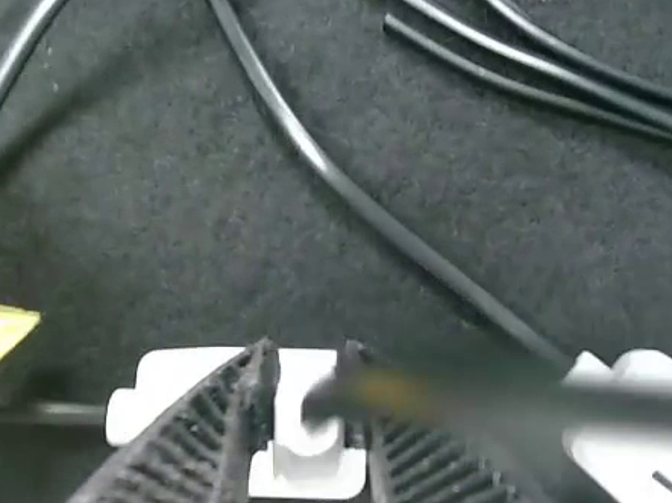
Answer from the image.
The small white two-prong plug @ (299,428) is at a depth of 11.9 cm.
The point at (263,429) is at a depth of 11.5 cm.
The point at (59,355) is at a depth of 15.9 cm.
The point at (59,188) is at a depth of 16.4 cm.
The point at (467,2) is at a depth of 15.9 cm.
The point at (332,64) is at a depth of 16.1 cm.
